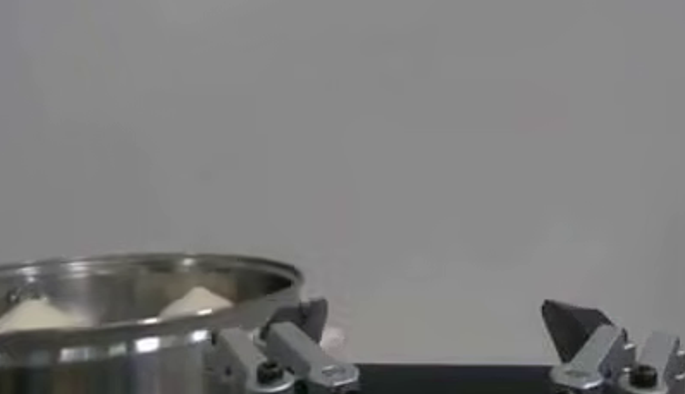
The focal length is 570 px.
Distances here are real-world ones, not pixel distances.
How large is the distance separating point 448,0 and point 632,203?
30.3 centimetres

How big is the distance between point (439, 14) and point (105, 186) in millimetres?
491

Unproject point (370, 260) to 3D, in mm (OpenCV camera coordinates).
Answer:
(35, 75, 669)

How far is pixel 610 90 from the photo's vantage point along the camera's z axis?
1.876 feet

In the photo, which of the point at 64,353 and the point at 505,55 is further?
the point at 505,55

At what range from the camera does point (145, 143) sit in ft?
2.510

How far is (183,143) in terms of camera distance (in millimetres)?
746

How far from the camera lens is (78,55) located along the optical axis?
2.606ft

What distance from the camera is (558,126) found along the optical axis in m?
0.590

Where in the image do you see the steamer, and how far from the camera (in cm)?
[62, 360], 30.9 cm

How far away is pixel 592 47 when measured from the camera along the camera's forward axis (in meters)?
0.574

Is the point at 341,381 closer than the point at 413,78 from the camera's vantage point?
Yes

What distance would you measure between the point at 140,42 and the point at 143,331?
0.533m

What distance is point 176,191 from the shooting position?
0.752 m

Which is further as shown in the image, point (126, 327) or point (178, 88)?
point (178, 88)

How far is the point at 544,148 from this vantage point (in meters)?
0.596

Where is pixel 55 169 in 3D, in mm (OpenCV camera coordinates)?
(-386, -39, 814)

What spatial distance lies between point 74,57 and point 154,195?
221 millimetres
